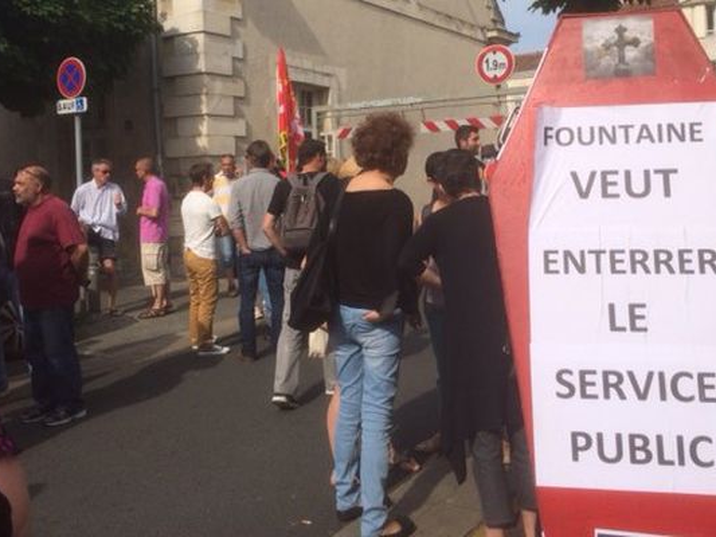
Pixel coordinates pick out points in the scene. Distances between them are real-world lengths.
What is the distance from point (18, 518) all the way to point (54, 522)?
2.76 metres

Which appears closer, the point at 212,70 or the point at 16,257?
the point at 16,257

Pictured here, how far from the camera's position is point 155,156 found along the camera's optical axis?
15.0 meters

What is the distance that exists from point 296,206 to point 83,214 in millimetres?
5885

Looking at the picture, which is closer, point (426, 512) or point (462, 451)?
point (462, 451)

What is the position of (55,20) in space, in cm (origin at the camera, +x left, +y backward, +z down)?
(378, -1190, -310)

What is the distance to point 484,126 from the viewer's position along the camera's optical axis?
43.5 feet

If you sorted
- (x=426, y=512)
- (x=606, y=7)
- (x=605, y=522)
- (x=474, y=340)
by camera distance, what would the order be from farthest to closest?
(x=606, y=7), (x=426, y=512), (x=474, y=340), (x=605, y=522)

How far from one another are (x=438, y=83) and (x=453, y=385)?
19.0m

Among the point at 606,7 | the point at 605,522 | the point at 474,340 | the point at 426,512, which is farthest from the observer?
the point at 606,7

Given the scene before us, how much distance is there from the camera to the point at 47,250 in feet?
19.7

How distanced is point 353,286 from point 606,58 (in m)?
1.73

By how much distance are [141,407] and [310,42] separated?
1140 centimetres

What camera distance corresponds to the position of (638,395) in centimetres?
258

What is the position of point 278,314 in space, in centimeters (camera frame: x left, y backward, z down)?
(63, -765, 37)

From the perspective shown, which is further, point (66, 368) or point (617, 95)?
point (66, 368)

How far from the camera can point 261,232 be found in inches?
298

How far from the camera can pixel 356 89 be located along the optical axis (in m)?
18.5

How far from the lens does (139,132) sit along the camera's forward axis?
15220 millimetres

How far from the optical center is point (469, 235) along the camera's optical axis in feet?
11.8

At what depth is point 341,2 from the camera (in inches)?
703

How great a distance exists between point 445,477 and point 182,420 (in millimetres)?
2090

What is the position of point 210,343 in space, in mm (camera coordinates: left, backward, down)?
(1326, -8561, 669)
